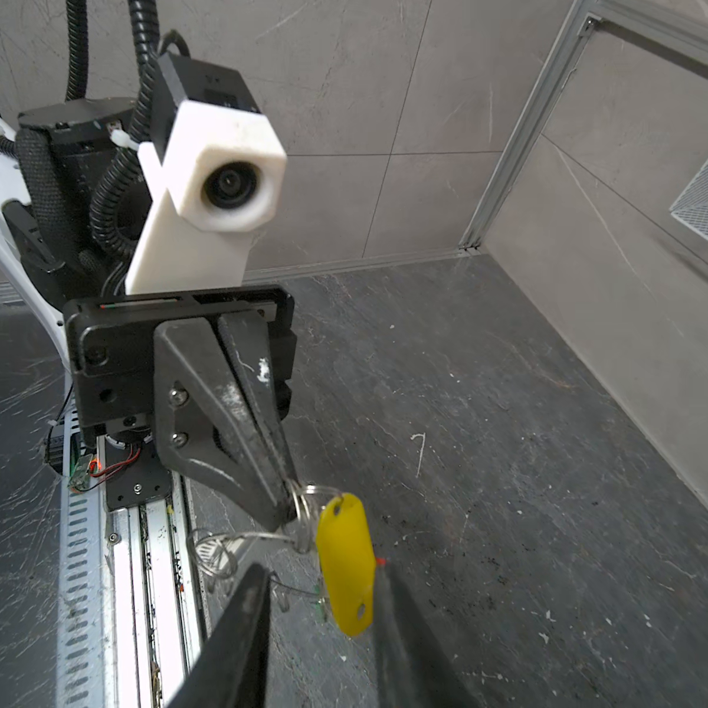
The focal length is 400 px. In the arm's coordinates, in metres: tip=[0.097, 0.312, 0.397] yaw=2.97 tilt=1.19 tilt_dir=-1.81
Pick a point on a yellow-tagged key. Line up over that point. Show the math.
Yellow-tagged key: at (346, 556)
Spot straight below the gripper: (253, 686)
Gap right in the image ≈ 0.015 m
Gap up in the image ≈ 0.014 m
Image right, in the arm's axes = (cos(yaw), sin(yaw)) = (cos(2.97), sin(2.97)) = (-0.985, 0.171)
Image up, in the arm's axes = (-sin(yaw), cos(yaw)) = (-0.171, -0.985)
Move = gap right × image right + gap up × image up = 0.015 × (-0.985, 0.171) + 0.014 × (-0.171, -0.985) = (-0.017, -0.011) m
New position = tip + move = (0.097, 0.312) + (-0.017, -0.011) = (0.080, 0.301) m
Distance to move = √((-0.017)² + (-0.011)²) = 0.02025 m
Lined up before the move (within 0.02 m)? 0.02025 ≥ 0.02, so no
